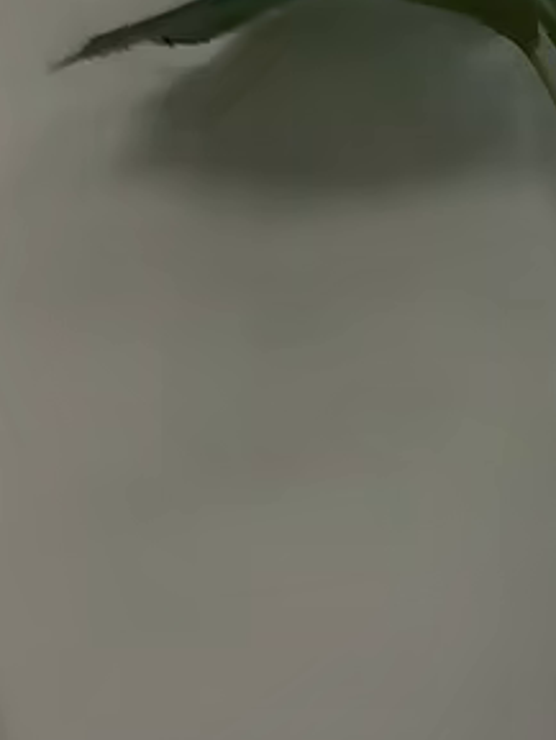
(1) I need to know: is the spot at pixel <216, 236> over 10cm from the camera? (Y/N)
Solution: Y
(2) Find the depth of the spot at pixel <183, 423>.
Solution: 25.1cm
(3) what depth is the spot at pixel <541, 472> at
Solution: 25.8cm
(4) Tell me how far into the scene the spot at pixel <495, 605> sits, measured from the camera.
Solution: 25.4cm
